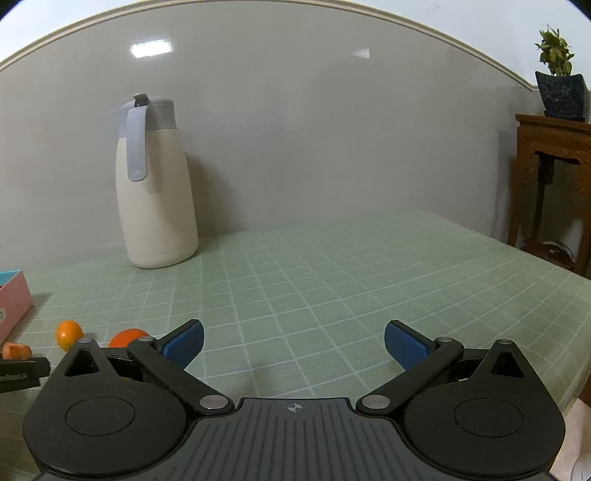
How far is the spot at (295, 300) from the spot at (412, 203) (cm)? They're about 51.1 cm apart.
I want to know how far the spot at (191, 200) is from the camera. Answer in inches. 16.4 in from the camera.
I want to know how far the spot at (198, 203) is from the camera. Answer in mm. It's roughly 520 mm from the lens.
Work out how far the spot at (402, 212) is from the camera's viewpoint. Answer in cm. About 65.1 cm from the camera.
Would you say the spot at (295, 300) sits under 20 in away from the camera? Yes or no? yes
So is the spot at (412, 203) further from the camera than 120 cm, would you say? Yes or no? no
